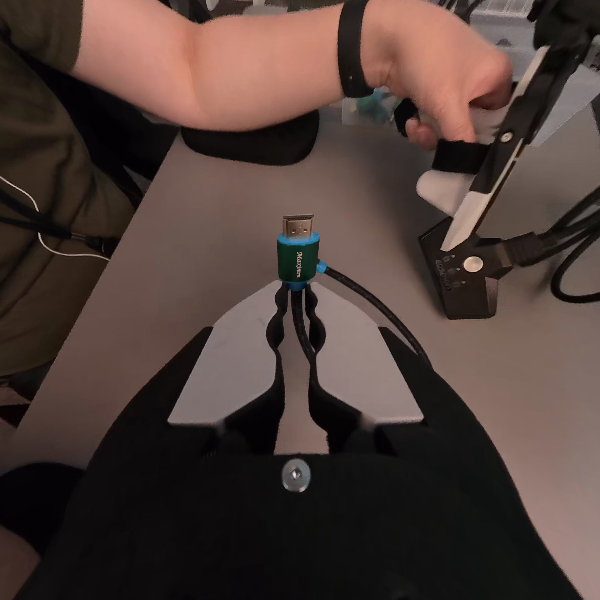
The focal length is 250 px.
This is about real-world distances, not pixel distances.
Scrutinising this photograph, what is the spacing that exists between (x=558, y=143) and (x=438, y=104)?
288mm

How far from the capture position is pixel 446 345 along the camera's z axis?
249 millimetres

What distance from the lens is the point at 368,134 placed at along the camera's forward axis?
353mm

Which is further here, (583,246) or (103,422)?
(583,246)

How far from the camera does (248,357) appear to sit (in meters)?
0.083

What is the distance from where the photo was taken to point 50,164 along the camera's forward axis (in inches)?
11.44

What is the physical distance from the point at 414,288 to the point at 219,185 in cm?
27.0

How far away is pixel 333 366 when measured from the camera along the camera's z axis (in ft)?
0.260

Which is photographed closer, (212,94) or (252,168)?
(212,94)

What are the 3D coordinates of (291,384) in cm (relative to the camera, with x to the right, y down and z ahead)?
(-0.8, 8.0, 23.9)

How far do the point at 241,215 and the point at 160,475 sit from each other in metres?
0.294

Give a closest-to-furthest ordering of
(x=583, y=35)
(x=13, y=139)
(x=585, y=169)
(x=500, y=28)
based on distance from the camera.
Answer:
1. (x=583, y=35)
2. (x=13, y=139)
3. (x=585, y=169)
4. (x=500, y=28)

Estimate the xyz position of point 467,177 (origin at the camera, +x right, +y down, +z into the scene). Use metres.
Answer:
(0.139, -0.102, 0.208)

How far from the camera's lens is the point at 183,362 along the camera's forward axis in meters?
0.081

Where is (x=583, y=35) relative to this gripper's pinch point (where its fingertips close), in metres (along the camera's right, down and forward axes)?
(0.181, -0.160, 0.015)

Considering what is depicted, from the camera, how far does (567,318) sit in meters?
0.256

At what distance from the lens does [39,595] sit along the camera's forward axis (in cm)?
3.9

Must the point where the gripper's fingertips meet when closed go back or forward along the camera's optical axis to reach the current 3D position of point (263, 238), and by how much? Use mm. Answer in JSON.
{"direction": "forward", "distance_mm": 151}

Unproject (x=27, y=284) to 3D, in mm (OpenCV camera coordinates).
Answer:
(-317, -18, 293)

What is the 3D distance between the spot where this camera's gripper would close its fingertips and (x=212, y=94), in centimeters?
28.0

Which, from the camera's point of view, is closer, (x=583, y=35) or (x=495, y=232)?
(x=583, y=35)

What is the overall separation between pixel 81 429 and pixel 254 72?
1.258 feet

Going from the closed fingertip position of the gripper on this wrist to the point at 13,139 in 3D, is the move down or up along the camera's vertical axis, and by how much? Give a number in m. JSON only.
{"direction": "up", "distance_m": 0.156}

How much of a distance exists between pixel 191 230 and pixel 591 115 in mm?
575

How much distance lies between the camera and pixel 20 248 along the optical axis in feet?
0.905

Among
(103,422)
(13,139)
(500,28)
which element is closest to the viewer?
(103,422)

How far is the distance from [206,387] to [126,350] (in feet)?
0.765
